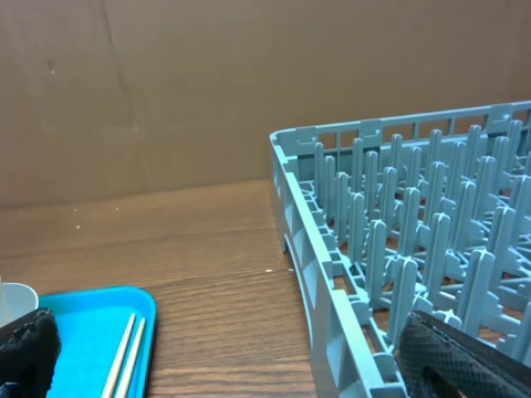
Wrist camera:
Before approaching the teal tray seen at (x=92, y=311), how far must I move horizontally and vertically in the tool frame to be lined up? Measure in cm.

Aligning the claw with the teal tray seen at (x=92, y=311) in the gripper's own frame takes 14.5 centimeters left and 19.4 centimeters down.

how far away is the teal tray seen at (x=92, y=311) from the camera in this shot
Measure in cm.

Along the camera's viewing axis, the teal tray is 37.7 centimeters out.

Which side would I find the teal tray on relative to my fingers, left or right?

To center on the teal tray, the arm must translate left.

